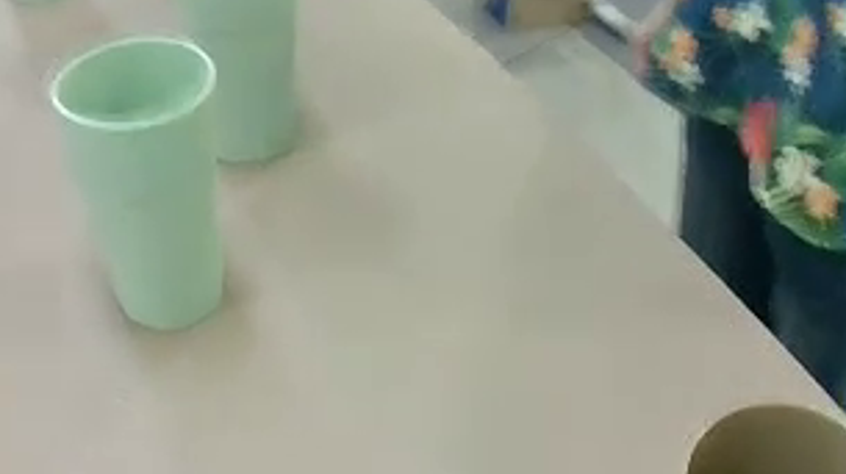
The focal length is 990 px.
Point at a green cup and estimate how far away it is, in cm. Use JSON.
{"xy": [167, 203], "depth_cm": 53.8}
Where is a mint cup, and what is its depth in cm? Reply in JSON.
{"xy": [242, 23], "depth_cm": 63.1}
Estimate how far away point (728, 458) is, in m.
0.359
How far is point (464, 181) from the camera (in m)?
0.699
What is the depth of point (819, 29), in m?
0.671
